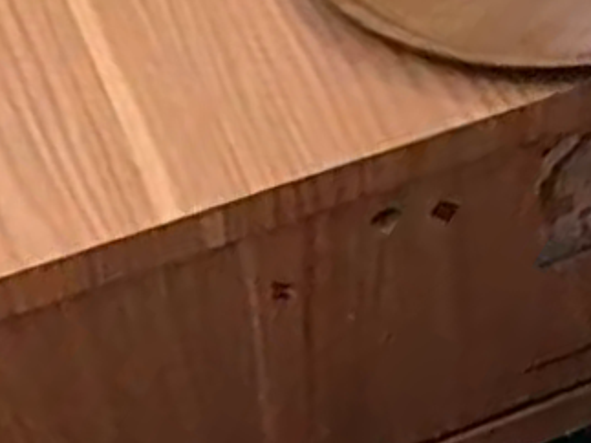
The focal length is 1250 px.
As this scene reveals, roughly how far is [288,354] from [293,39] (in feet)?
0.631

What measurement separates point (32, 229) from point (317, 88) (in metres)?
0.172

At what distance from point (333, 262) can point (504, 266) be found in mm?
131

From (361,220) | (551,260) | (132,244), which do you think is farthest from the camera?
(551,260)

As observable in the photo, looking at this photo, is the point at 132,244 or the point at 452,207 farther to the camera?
the point at 452,207

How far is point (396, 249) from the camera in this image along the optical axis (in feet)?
2.383

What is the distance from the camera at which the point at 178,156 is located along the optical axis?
0.660 m

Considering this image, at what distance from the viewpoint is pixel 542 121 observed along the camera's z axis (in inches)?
26.78

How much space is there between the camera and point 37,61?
0.718m

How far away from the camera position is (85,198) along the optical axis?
0.646m

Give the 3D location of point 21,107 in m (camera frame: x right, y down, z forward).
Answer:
(-0.154, -0.064, 0.694)

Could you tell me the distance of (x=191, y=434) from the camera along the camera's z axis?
2.560 feet

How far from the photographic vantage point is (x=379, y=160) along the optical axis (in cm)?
65.1

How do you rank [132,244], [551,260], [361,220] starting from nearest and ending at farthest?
1. [132,244]
2. [361,220]
3. [551,260]

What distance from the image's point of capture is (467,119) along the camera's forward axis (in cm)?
65.7

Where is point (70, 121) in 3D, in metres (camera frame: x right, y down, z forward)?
(-0.124, -0.055, 0.685)

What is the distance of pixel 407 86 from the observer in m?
0.671

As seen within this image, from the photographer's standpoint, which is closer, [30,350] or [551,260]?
[30,350]

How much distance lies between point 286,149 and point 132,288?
10.9 cm

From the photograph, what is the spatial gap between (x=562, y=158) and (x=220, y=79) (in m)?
0.201

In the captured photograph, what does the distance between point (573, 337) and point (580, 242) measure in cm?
10.6

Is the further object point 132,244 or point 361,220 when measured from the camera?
point 361,220

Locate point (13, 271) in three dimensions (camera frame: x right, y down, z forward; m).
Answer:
(-0.139, 0.025, 0.615)
